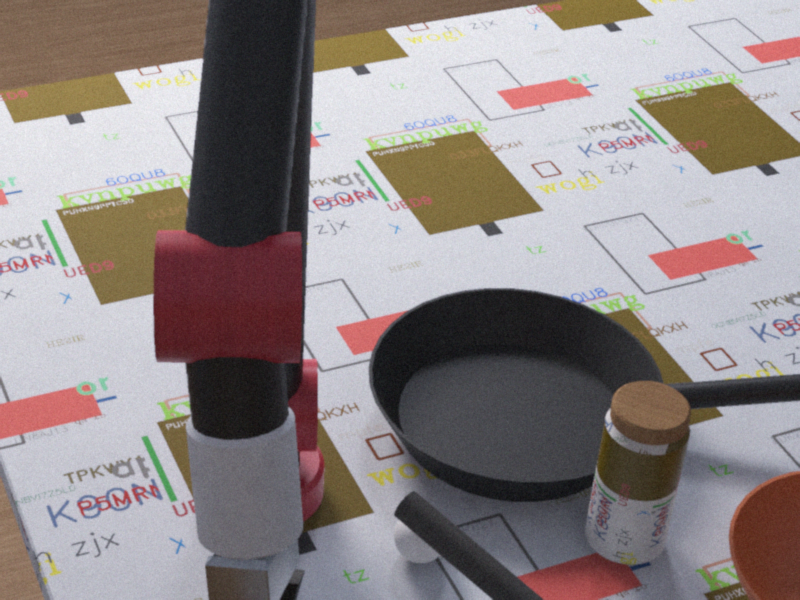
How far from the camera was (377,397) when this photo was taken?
127.9 centimetres

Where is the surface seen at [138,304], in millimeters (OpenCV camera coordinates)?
(-230, 4, 1425)

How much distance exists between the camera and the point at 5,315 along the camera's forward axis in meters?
1.40

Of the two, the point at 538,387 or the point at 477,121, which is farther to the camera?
the point at 477,121

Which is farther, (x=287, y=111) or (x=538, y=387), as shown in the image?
(x=538, y=387)

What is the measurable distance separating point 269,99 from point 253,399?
0.15 m

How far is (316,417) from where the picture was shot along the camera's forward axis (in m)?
1.16

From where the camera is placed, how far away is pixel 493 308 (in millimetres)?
1400

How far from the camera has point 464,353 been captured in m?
1.39

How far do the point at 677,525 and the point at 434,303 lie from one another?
28.4 cm

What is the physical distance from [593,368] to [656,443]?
251 mm

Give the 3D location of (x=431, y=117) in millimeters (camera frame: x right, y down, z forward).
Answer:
(33, -192, 1704)

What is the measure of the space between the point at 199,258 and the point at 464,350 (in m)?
0.61

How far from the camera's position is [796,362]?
1.42m

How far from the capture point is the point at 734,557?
3.763 feet

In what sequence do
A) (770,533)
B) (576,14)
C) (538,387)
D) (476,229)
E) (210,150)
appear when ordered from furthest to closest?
(576,14), (476,229), (538,387), (770,533), (210,150)

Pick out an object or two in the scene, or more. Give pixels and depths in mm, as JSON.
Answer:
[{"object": "jar", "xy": [638, 472], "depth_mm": 1148}]

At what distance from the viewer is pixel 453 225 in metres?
1.55
